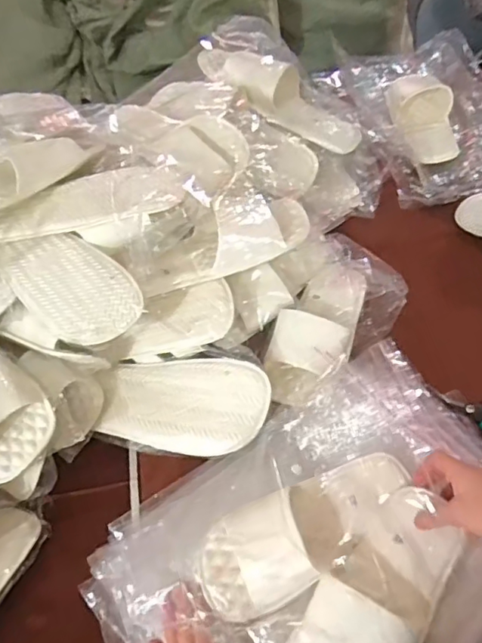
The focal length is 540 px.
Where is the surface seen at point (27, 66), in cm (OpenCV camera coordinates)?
(-60.4, -72.0, 163.2)

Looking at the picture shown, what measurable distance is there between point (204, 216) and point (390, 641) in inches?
20.65

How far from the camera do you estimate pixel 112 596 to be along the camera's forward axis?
1.759ft

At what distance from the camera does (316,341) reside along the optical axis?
657 mm

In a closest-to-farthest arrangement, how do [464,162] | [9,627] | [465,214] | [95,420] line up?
[9,627]
[95,420]
[465,214]
[464,162]

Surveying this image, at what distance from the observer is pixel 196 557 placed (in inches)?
21.47

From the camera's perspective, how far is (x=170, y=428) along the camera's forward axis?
0.627m

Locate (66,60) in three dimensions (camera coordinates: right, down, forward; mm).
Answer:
(-508, -758, 1672)

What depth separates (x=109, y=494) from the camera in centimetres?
63.2

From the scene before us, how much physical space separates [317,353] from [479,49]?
103.0cm

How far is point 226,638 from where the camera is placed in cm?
46.6

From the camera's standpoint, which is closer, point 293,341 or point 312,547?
point 312,547

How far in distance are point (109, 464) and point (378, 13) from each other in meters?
1.562

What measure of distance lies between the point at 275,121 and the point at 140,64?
0.843m

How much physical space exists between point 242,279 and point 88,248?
19.1cm

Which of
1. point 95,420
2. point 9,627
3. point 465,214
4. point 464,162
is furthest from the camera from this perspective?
point 464,162

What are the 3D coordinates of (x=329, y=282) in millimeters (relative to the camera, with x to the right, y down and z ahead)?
(121, -52, 738)

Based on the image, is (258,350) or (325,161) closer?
(258,350)

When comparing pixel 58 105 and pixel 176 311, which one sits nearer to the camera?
pixel 176 311

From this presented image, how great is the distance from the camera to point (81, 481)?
62.9 centimetres

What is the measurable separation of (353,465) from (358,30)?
1498mm

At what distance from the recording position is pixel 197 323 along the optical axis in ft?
2.120

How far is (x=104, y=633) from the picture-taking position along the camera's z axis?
1.698 feet
